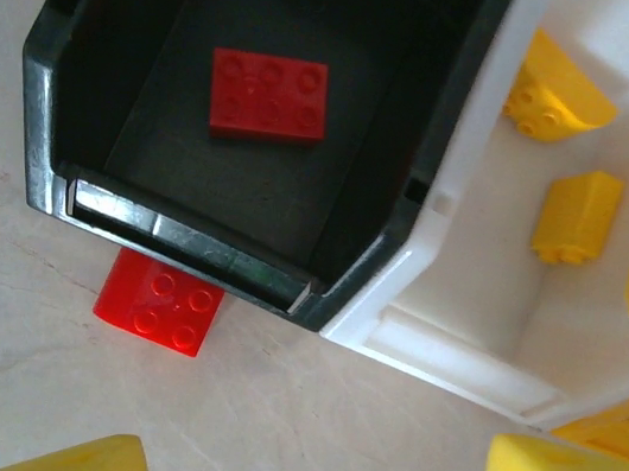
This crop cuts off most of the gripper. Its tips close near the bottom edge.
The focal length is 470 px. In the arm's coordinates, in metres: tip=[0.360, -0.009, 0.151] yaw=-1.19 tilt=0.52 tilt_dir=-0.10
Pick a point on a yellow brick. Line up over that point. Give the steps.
Yellow brick: pixel (582, 203)
Where the gripper would land: (243, 359)
Gap right in the picture ≈ 0.158 m
Gap up in the picture ≈ 0.072 m
Picture right, in the arm's axes = (cos(yaw), sin(yaw)) = (cos(-1.19), sin(-1.19)) = (0.372, -0.928)
Picture up, in the arm's axes = (-sin(yaw), cos(yaw)) = (0.928, 0.372)
Move = gap right × picture right + gap up × picture up = 0.158 × (0.372, -0.928) + 0.072 × (0.928, 0.372) = (0.126, -0.120) m
New position = tip + move = (0.360, -0.009) + (0.126, -0.120) = (0.486, -0.129) m
Length of the move = √(0.126² + (-0.120)²) = 0.174 m
Lined up before the move (within 0.02 m)? 0.174 ≥ 0.02, so no
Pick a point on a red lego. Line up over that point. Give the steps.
Red lego: pixel (269, 97)
Where the gripper would land: (243, 359)
Gap right in the picture ≈ 0.010 m
Gap up in the picture ≈ 0.113 m
Picture right, in the arm's axes = (cos(yaw), sin(yaw)) = (cos(-1.19), sin(-1.19)) = (0.372, -0.928)
Picture up, in the arm's axes = (-sin(yaw), cos(yaw)) = (0.928, 0.372)
Move = gap right × picture right + gap up × picture up = 0.010 × (0.372, -0.928) + 0.113 × (0.928, 0.372) = (0.109, 0.033) m
New position = tip + move = (0.360, -0.009) + (0.109, 0.033) = (0.469, 0.024) m
Length of the move = √(0.109² + 0.033²) = 0.114 m
Lined up before the move (within 0.02 m)? 0.114 ≥ 0.02, so no
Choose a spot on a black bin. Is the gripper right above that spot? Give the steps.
Black bin: pixel (288, 227)
Where the gripper would land: (243, 359)
Gap right in the picture ≈ 0.020 m
Gap up in the picture ≈ 0.062 m
Picture right, in the arm's axes = (cos(yaw), sin(yaw)) = (cos(-1.19), sin(-1.19)) = (0.372, -0.928)
Picture up, in the arm's axes = (-sin(yaw), cos(yaw)) = (0.928, 0.372)
Move = gap right × picture right + gap up × picture up = 0.020 × (0.372, -0.928) + 0.062 × (0.928, 0.372) = (0.065, 0.005) m
New position = tip + move = (0.360, -0.009) + (0.065, 0.005) = (0.425, -0.004) m
Length of the move = √(0.065² + 0.005²) = 0.065 m
Lined up (within 0.02 m)? 0.065 ≥ 0.02, so no
